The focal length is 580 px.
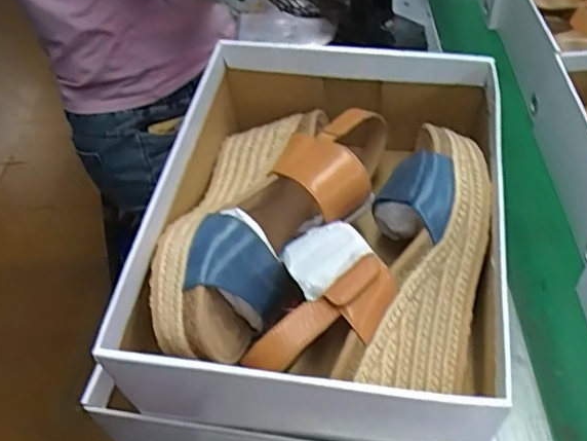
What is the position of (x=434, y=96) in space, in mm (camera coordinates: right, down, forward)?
(113, -99, 452)

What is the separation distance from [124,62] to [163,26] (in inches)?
2.87

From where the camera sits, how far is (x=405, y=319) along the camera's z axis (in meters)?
0.35

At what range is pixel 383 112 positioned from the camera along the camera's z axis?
1.569 ft

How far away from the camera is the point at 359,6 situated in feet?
1.97

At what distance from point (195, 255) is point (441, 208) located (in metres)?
0.16

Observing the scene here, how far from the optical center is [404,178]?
380 mm

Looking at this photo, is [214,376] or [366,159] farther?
[366,159]

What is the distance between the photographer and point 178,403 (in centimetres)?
34.8

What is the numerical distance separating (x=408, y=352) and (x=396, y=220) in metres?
0.09

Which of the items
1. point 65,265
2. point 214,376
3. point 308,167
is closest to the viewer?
point 214,376

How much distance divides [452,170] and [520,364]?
0.21 metres

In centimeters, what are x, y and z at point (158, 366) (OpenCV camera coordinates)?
(-6.7, 7.3, 29.4)

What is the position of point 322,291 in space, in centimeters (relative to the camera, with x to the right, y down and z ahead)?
(1.8, 4.2, 34.6)

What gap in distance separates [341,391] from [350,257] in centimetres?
8.8

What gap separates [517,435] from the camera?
44.9cm

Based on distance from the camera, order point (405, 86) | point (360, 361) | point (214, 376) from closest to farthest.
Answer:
point (214, 376) < point (360, 361) < point (405, 86)

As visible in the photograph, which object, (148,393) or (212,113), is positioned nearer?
(148,393)

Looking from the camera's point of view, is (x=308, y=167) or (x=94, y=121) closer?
(x=308, y=167)

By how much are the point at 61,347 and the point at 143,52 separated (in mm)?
970

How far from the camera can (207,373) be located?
11.56 inches

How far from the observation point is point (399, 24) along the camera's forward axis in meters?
0.59

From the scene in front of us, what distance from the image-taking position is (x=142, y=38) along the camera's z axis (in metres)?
0.80
